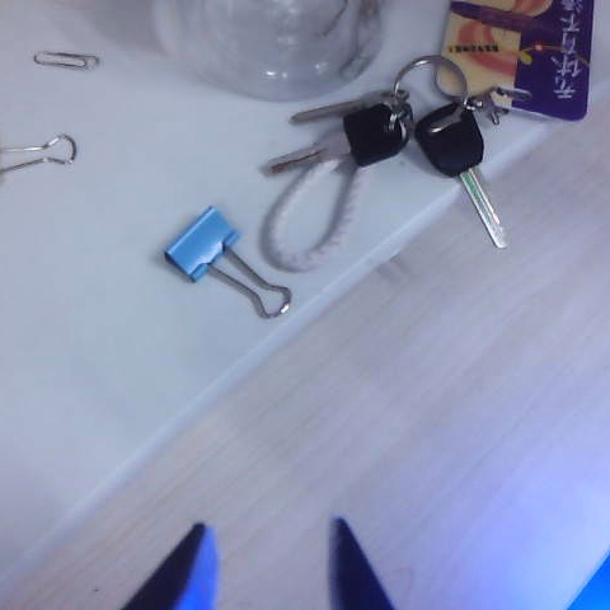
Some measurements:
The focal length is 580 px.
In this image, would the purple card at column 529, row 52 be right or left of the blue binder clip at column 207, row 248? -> right
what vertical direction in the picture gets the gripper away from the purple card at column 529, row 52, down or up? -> down
